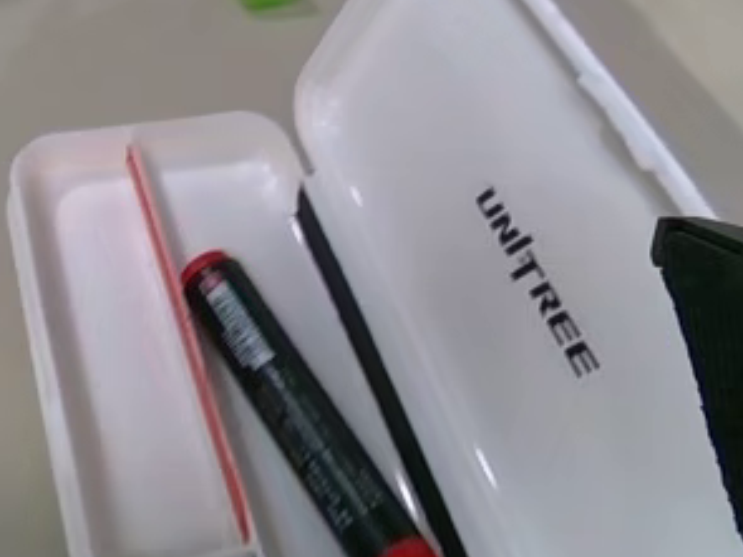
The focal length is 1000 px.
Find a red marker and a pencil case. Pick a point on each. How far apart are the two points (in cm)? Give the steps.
Red marker: at (328, 462), depth: about 23.2 cm
Pencil case: at (517, 313), depth: about 22.6 cm
Difference in the image plane: about 5.5 cm
Depth difference = 23.2 - 22.6 = 0.6 cm
Straight-line distance = sqrt(difference in the image plane^2 + depth difference^2) = sqrt(5.5^2 + 0.6^2) = 5.5 cm
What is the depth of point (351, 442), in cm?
23.6
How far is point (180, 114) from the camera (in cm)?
31.7
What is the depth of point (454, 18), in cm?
24.8
